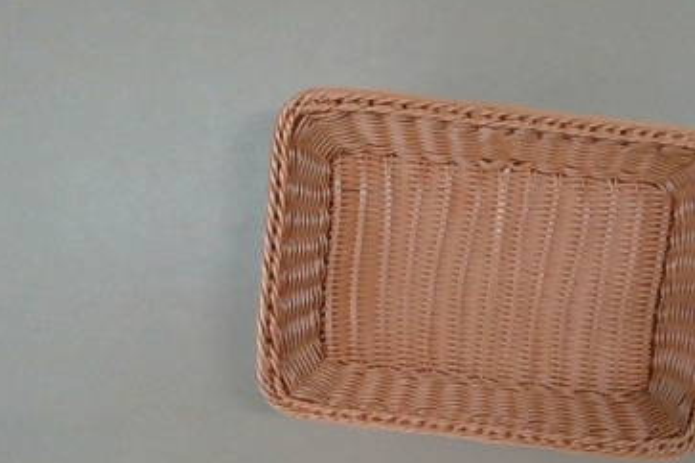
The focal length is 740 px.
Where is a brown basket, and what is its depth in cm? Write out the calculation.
Location: (500, 274)
Edge pixels: (477, 436), (516, 109)
Apparent size = sqrt((516 - 477)^2 + (436 - 109)^2) = 329 px
Physical size: about 24.5 cm
Depth = focal length * physical size / apparent size = 740 * 24.5 / 329 = 55.1 cm
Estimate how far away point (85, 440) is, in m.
0.62
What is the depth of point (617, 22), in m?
0.58
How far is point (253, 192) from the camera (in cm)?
60.1
